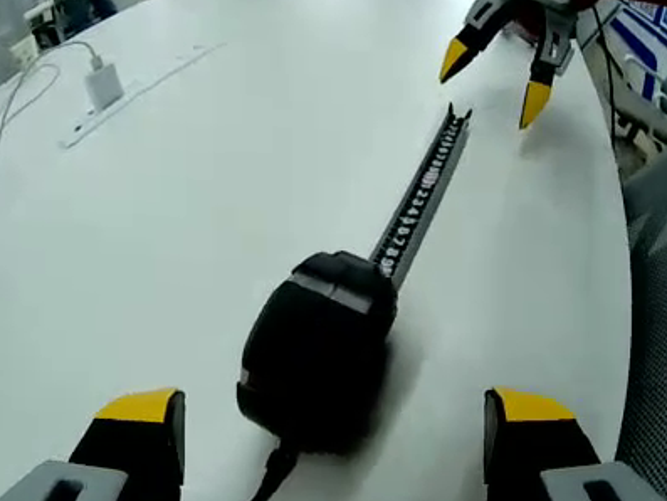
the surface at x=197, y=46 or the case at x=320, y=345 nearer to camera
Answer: the case at x=320, y=345
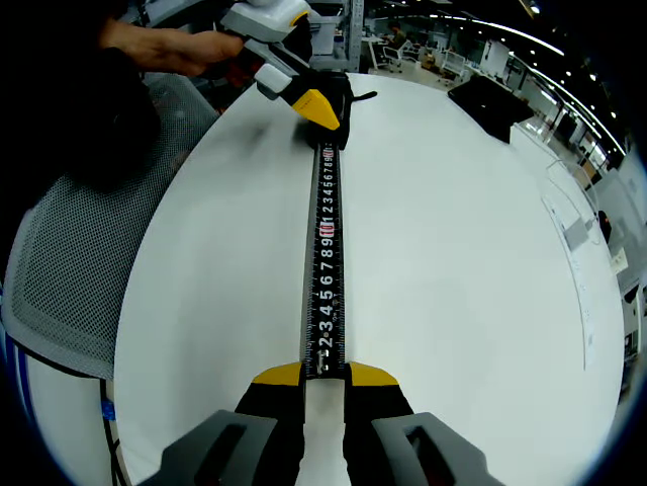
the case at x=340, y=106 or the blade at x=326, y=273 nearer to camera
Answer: the blade
